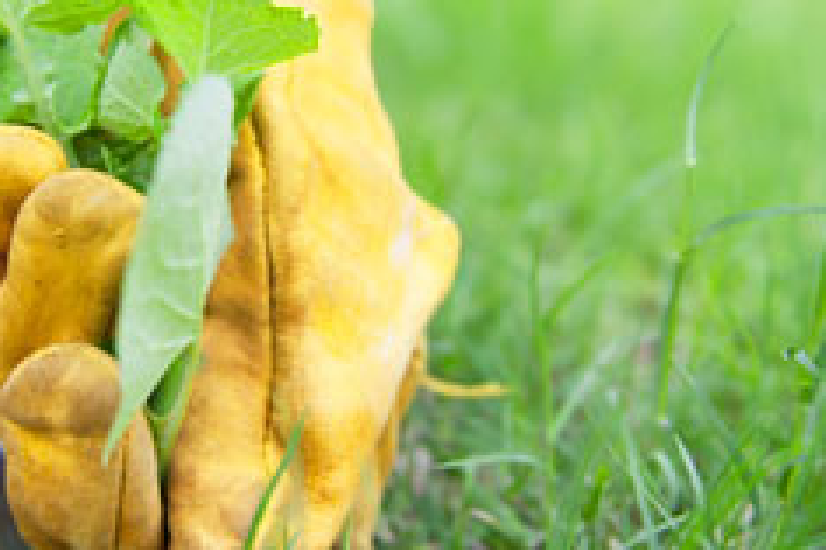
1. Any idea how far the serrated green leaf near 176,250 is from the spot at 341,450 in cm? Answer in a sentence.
The distance of the serrated green leaf near 176,250 from the spot at 341,450 is about 6.5 centimetres.
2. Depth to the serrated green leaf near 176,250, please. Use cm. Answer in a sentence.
Along the camera's viewing axis, the serrated green leaf near 176,250 is 30.1 centimetres out.
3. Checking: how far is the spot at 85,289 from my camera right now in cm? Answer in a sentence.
Relative to the camera, the spot at 85,289 sits at a depth of 32.2 centimetres.
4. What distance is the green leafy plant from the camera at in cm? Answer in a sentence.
The green leafy plant is at a depth of 36.4 centimetres.
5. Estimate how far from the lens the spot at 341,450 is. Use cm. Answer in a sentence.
From the viewpoint of this photo, the spot at 341,450 is 34.2 centimetres away.
